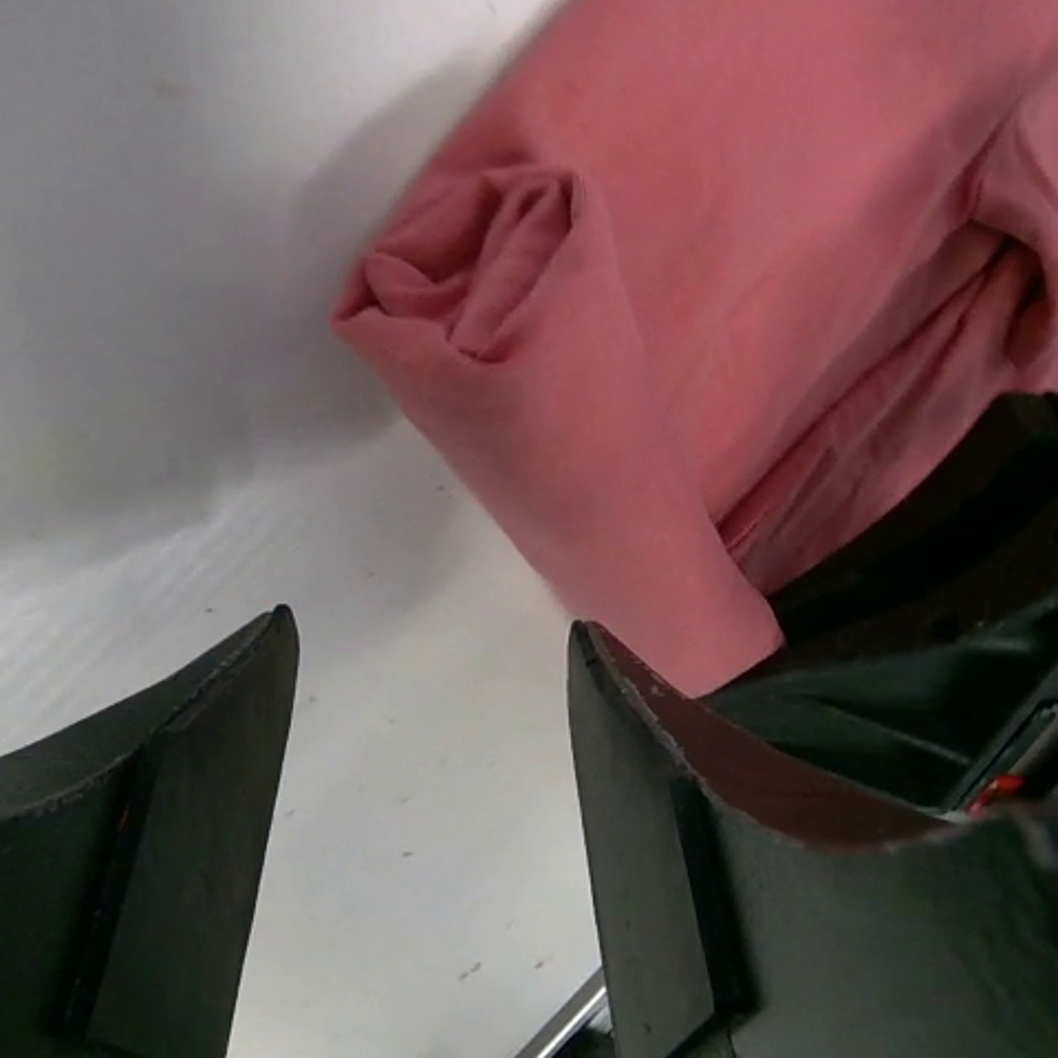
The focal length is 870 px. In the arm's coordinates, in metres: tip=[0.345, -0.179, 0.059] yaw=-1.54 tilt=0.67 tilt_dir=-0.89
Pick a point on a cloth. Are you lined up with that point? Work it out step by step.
Cloth: pixel (735, 254)
Where the gripper would land if lowered vertically: (318, 524)
Error right in the image ≈ 0.107 m
Error up in the image ≈ 0.049 m
Image right, in the arm's axes = (cos(yaw), sin(yaw)) = (cos(-1.54), sin(-1.54)) = (0.031, -1.000)
Image up, in the arm's axes = (-sin(yaw), cos(yaw)) = (1.000, 0.031)
Move = error right * image right + error up * image up = 0.107 * (0.031, -1.000) + 0.049 * (1.000, 0.031) = (0.052, -0.105) m
Goal = tip + move = (0.345, -0.179) + (0.052, -0.105) = (0.397, -0.284) m
Distance to move = sqrt(0.052^2 + (-0.105)^2) = 0.117 m
Lined up (within 0.02 m)? 0.117 >= 0.02, so no
